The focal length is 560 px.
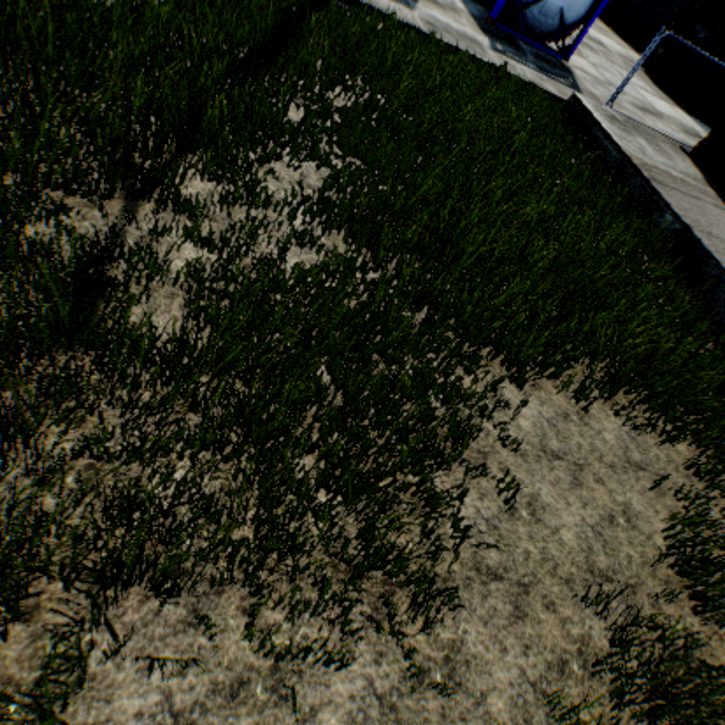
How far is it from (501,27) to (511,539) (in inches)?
629

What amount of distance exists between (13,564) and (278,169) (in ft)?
14.4

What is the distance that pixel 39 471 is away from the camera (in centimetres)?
288

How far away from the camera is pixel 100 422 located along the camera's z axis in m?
3.24

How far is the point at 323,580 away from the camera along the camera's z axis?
3.16 meters

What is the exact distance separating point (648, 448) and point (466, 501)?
2.45 m

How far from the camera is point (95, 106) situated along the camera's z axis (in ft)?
15.3

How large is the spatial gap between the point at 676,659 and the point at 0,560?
12.9ft

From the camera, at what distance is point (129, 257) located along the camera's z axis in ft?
13.0

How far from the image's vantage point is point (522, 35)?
51.1ft

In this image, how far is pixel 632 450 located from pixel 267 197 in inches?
163

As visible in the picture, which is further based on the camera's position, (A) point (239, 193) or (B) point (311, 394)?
(A) point (239, 193)

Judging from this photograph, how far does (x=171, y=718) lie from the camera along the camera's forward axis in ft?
8.50

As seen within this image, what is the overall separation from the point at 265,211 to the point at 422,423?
93.0 inches

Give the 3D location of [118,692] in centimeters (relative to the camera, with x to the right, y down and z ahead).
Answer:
(-105, 141, 258)

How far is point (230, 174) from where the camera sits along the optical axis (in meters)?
5.12

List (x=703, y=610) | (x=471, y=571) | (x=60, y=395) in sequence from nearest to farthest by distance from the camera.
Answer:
(x=60, y=395) < (x=471, y=571) < (x=703, y=610)

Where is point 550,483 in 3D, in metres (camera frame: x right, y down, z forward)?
(1.51, 0.96, 4.51)

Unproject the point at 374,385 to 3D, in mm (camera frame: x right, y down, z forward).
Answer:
(96, 158, 4199)

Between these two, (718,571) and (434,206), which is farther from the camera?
(434,206)

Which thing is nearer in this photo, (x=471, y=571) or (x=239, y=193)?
(x=471, y=571)

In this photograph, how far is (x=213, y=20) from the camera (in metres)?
6.89

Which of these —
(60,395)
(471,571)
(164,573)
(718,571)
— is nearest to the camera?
(164,573)
